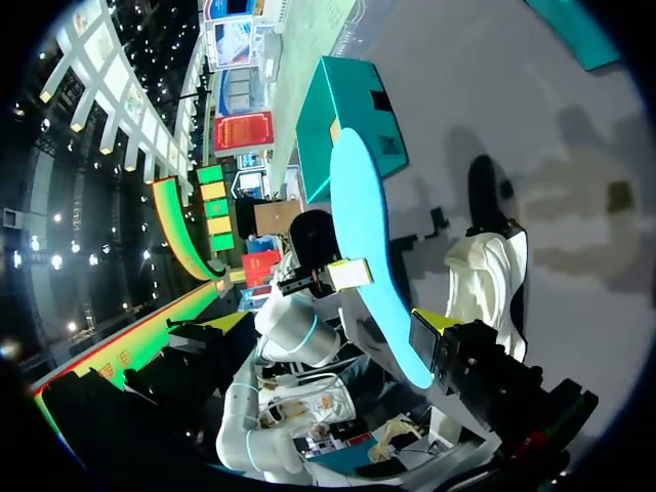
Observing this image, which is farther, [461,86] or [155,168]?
[155,168]

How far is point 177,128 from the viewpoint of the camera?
591.6 centimetres

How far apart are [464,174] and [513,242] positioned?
0.452ft

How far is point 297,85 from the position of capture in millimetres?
3494

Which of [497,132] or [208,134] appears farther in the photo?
[208,134]

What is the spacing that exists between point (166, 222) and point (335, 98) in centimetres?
763.4

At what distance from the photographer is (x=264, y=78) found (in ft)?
16.798

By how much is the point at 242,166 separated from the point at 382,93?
7735mm

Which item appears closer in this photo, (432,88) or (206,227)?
(432,88)

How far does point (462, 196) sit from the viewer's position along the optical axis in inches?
12.05

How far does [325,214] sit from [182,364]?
0.254m

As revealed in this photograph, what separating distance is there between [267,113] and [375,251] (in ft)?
25.863

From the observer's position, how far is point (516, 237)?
0.673 feet

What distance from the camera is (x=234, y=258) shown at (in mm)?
7320

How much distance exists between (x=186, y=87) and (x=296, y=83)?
19.622 feet

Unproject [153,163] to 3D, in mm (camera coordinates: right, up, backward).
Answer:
(-5954, 2405, -5075)

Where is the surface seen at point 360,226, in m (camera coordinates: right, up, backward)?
(0.023, 0.008, -0.179)

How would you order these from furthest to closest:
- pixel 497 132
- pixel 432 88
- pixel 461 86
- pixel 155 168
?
pixel 155 168, pixel 432 88, pixel 461 86, pixel 497 132

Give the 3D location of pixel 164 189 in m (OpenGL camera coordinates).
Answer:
(-5.368, 1.496, -5.297)

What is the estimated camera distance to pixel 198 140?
21.901ft

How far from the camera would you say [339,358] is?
1.972 metres

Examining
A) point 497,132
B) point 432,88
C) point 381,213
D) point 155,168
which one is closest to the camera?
point 381,213

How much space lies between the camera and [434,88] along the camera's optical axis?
11.52 inches
